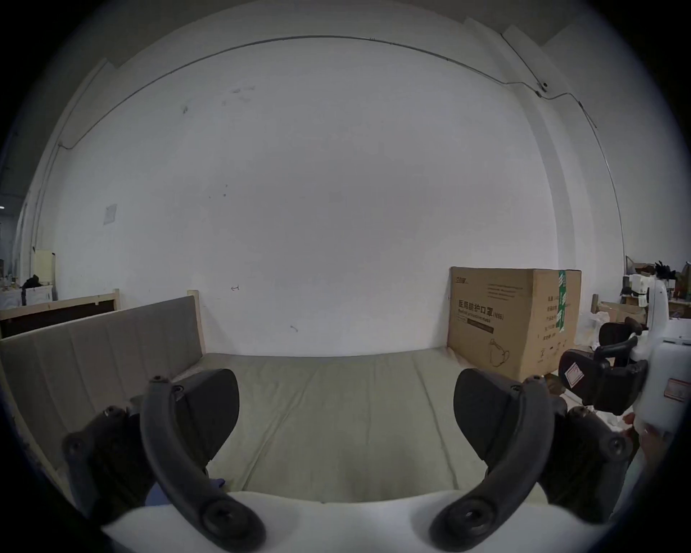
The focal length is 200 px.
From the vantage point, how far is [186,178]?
96.1 cm

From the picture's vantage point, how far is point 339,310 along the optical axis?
1.08 meters

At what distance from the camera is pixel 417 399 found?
63.9 centimetres

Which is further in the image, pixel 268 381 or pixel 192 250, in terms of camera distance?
pixel 192 250

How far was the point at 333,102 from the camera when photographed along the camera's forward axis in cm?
100.2

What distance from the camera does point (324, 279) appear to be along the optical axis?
3.506 feet

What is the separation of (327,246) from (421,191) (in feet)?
2.09

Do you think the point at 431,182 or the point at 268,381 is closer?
the point at 268,381

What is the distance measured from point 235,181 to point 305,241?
0.56m

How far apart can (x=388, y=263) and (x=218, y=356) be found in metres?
1.10

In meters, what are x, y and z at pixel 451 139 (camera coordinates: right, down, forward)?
(0.718, -0.944, 1.069)

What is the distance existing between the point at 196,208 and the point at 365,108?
1233mm

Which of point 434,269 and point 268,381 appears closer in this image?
point 268,381

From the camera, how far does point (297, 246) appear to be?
1.05m

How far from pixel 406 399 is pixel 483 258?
3.318ft

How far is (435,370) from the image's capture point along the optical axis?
853mm

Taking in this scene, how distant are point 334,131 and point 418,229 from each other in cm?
76.6

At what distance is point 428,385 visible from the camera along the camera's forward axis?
72.6cm

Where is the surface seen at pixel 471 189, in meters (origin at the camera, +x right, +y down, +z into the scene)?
(0.824, -0.574, 1.102)

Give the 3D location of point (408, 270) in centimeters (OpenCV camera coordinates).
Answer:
(34.9, -3.8, 110.3)

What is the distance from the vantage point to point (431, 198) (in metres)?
1.09
